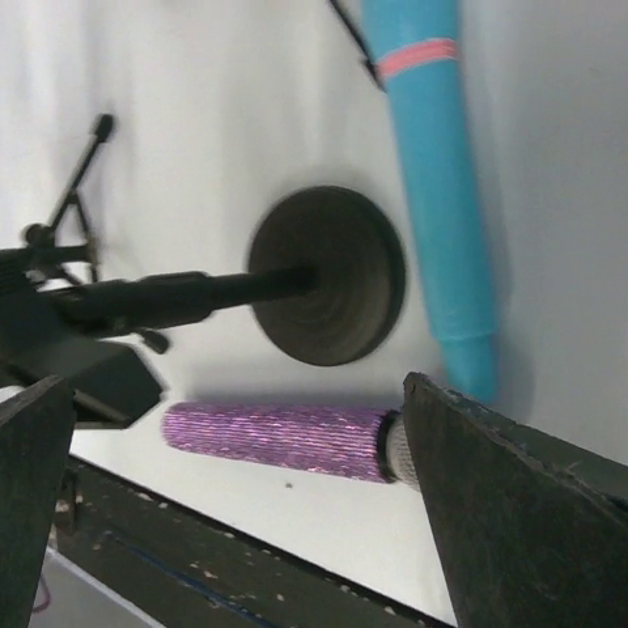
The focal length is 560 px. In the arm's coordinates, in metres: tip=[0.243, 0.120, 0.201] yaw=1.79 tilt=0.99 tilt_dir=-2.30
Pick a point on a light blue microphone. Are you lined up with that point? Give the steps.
Light blue microphone: pixel (410, 26)
Spot straight below the gripper: (465, 316)
Error right in the picture ≈ -0.026 m
Error up in the picture ≈ 0.134 m
Picture right, in the arm's axes = (cos(yaw), sin(yaw)) = (cos(1.79), sin(1.79)) = (-0.217, 0.976)
Picture up, in the arm's axes = (-sin(yaw), cos(yaw)) = (-0.976, -0.217)
Move = error right · picture right + error up · picture up = -0.026 · (-0.217, 0.976) + 0.134 · (-0.976, -0.217) = (-0.125, -0.054) m
Goal = tip + move = (0.243, 0.120) + (-0.125, -0.054) = (0.118, 0.066) m
Distance to move = √((-0.125)² + (-0.054)²) = 0.136 m
Lined up (within 0.02 m)? 0.136 ≥ 0.02, so no
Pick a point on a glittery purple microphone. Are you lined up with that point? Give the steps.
Glittery purple microphone: pixel (322, 438)
Spot straight below the gripper: (465, 316)
Error right in the picture ≈ -0.072 m
Error up in the picture ≈ -0.076 m
Picture right, in the arm's axes = (cos(yaw), sin(yaw)) = (cos(1.79), sin(1.79)) = (-0.217, 0.976)
Picture up, in the arm's axes = (-sin(yaw), cos(yaw)) = (-0.976, -0.217)
Move = error right · picture right + error up · picture up = -0.072 · (-0.217, 0.976) + (-0.076) · (-0.976, -0.217) = (0.090, -0.054) m
Goal = tip + move = (0.243, 0.120) + (0.090, -0.054) = (0.333, 0.066) m
Distance to move = √(0.090² + (-0.054)²) = 0.105 m
Lined up (within 0.02 m)? 0.105 ≥ 0.02, so no
